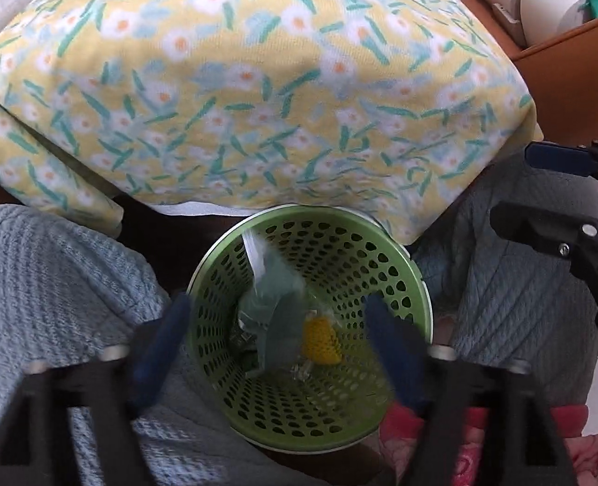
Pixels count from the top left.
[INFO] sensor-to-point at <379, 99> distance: 0.15m
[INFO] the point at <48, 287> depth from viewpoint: 0.09m
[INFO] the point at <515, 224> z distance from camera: 0.10m
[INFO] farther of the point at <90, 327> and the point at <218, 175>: the point at <218, 175>
